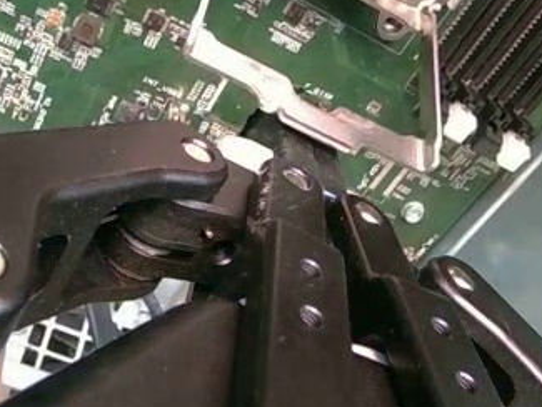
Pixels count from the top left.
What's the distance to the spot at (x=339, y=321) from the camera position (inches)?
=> 3.4 inches
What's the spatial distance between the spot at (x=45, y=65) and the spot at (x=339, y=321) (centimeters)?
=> 14.5 centimeters
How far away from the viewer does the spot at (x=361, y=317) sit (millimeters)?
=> 106 millimeters
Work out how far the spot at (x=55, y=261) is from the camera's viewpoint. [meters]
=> 0.096 meters
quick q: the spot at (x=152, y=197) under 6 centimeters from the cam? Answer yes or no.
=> no
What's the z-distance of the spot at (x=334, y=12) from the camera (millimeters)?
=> 189 millimeters
